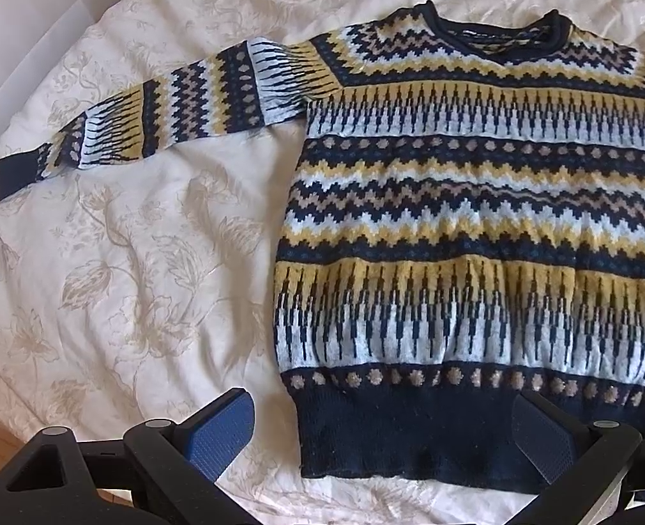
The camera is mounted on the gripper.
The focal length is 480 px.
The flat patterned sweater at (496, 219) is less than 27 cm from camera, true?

No

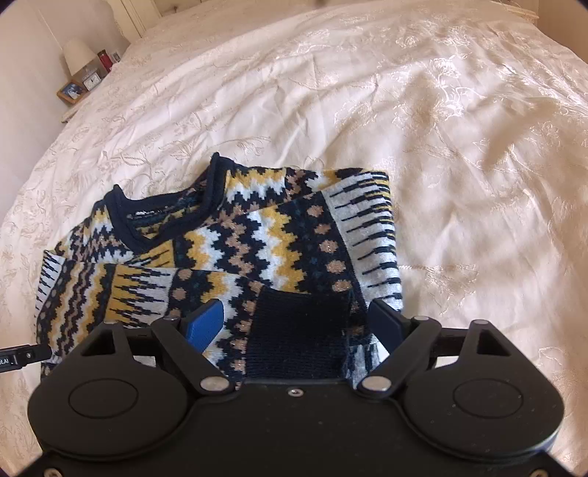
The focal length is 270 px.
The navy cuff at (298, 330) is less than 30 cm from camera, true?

Yes

